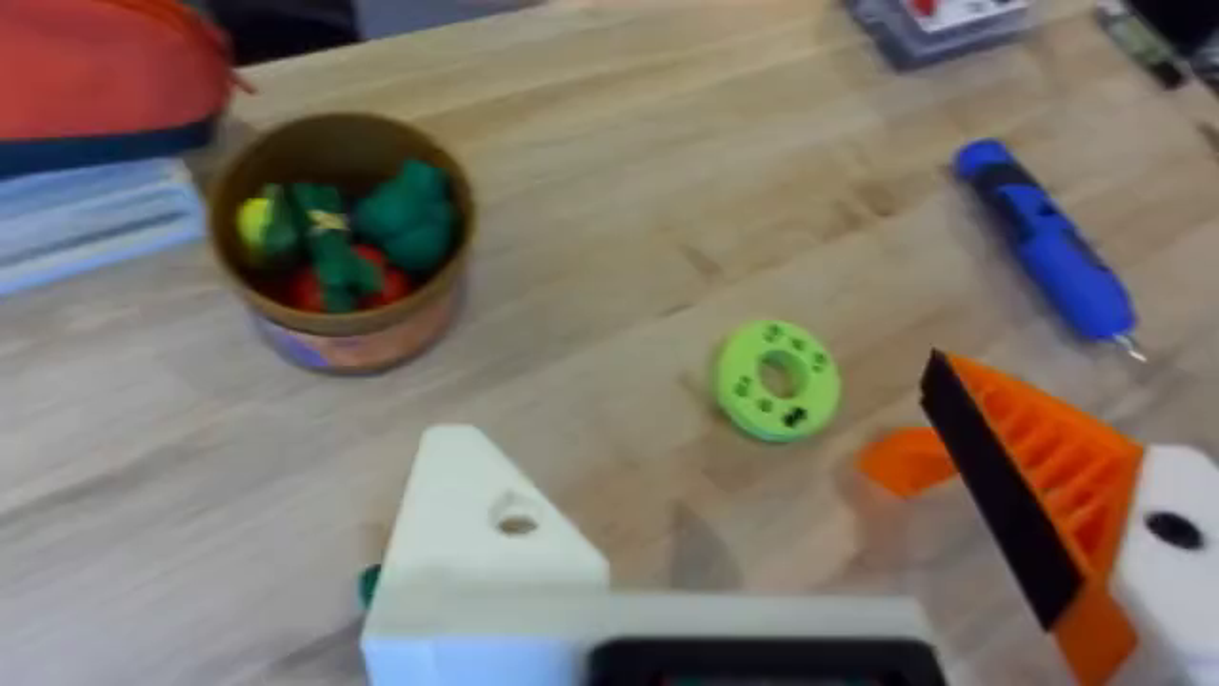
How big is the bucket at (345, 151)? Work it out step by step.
Physical size ≈ 15.0 cm
Edges: (340, 115), (340, 372)
Size in the image = 372 − 115 = 257 px
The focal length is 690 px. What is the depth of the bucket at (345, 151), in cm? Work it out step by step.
Depth = focal length × physical size ÷ size in the image = 690 × 15.0 ÷ 257 = 40.3 cm
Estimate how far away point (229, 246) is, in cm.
36.5
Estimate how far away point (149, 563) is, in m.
0.368
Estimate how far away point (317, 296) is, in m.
0.384
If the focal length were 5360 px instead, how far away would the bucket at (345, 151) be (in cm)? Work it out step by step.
Depth = focal length × physical size ÷ size in the image = 5360 × 15.0 ÷ 257 = 312.8 cm
